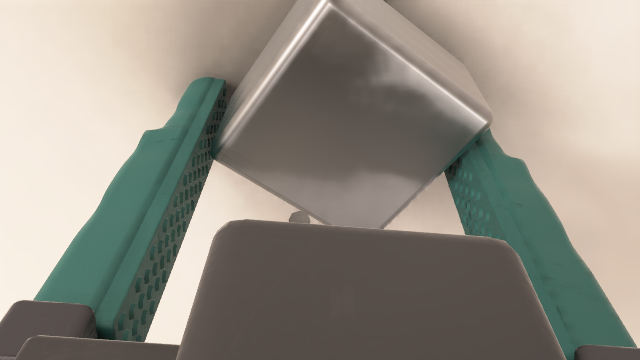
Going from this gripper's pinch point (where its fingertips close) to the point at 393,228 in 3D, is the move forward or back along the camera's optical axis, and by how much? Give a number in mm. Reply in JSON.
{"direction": "forward", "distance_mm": 28}

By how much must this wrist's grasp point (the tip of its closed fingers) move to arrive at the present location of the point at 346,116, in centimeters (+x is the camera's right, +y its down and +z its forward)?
(0.2, 0.7, -4.1)

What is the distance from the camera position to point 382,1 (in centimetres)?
14.2

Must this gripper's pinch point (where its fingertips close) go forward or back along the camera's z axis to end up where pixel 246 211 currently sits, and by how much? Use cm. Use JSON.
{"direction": "forward", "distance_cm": 2.5}

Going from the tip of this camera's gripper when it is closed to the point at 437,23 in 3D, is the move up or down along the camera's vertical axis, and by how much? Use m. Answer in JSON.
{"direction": "up", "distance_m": 0.024}

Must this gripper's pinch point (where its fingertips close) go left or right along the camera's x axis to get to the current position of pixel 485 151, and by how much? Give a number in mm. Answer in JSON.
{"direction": "right", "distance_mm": 39}

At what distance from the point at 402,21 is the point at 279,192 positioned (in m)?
0.058

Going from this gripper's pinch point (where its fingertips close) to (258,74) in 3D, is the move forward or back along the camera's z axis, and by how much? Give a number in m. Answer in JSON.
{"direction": "back", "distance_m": 0.038}

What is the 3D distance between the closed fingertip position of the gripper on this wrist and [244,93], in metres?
0.041

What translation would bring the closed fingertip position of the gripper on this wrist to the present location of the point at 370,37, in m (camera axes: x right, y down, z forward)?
(0.007, -0.010, -0.052)

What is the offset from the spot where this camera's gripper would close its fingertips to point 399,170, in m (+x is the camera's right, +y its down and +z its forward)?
(0.017, 0.020, -0.032)

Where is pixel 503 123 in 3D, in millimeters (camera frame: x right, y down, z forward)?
(62, -19, 169)

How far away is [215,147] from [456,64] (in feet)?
0.238

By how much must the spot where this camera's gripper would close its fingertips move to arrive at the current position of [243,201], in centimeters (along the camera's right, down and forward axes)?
(-3.3, 3.1, 2.2)

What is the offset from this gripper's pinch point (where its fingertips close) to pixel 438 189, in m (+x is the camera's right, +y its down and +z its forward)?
(0.039, 0.026, 0.017)

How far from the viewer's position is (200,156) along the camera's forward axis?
0.423 feet

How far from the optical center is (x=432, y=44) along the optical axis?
0.144 meters

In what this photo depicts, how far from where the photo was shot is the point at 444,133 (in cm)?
12.8

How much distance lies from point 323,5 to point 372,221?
0.062m

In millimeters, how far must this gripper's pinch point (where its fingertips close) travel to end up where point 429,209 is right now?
55
